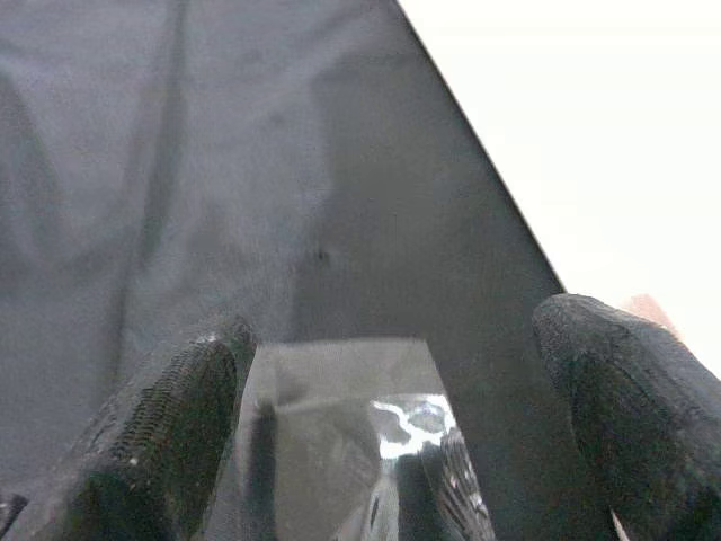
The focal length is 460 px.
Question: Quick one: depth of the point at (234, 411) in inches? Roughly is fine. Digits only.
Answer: 3

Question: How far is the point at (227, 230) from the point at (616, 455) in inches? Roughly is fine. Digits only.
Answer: 6

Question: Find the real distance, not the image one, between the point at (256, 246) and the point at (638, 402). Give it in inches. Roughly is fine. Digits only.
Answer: 5

